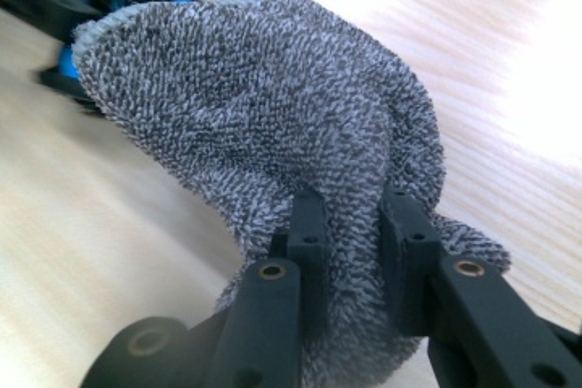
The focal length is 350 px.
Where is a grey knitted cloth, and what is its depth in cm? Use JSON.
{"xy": [267, 101], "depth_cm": 9.3}
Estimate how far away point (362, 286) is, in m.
0.08
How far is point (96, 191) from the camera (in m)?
0.16
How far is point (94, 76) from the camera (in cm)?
9.2
